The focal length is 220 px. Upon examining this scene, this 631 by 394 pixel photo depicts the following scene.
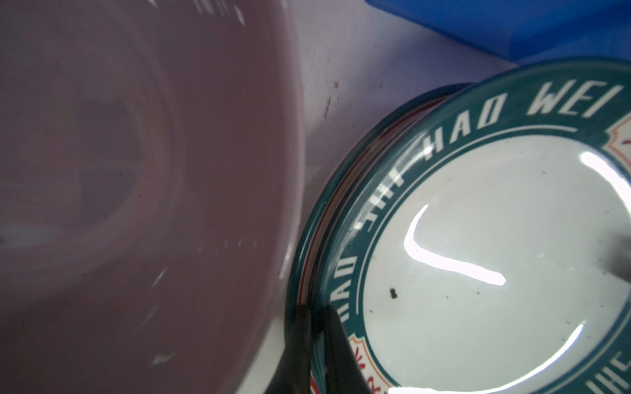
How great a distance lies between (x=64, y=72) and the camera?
0.237ft

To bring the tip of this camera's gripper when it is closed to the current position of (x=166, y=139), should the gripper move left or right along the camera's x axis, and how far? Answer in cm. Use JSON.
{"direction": "left", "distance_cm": 5.8}

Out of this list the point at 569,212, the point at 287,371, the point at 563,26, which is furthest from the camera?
the point at 569,212

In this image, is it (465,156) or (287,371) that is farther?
(465,156)

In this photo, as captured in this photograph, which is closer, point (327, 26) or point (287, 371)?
point (287, 371)

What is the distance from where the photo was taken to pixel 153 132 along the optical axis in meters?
0.084

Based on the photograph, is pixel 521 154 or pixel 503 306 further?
pixel 503 306

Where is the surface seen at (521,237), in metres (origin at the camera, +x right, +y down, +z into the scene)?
(0.108, 0.022, 0.117)

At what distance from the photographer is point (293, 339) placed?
0.239 ft

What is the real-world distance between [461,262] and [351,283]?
0.193 ft

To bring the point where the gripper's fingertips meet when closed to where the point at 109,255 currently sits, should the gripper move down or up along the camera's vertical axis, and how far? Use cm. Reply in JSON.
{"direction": "up", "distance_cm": 2.8}

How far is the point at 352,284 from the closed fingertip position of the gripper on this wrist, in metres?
0.023

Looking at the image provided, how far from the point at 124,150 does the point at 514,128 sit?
156 millimetres

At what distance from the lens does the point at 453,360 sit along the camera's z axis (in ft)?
0.406

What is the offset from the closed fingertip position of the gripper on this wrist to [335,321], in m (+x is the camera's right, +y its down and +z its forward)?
(0.008, -0.007, -0.013)

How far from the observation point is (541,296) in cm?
12.8

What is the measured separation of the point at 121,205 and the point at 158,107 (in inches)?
1.47

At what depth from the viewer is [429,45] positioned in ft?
0.386

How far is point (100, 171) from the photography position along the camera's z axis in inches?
3.15

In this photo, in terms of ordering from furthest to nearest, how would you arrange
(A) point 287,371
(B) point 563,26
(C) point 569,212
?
(C) point 569,212, (B) point 563,26, (A) point 287,371

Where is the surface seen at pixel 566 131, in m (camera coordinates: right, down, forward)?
(0.112, -0.026, 0.099)

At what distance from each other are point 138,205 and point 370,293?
108 millimetres

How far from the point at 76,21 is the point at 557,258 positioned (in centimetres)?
23.5

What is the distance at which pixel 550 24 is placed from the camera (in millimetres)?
94

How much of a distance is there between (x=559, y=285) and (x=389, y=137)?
13.8 cm

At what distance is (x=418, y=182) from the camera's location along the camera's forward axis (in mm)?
94

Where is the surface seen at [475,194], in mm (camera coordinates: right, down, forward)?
(75, 1, 105)
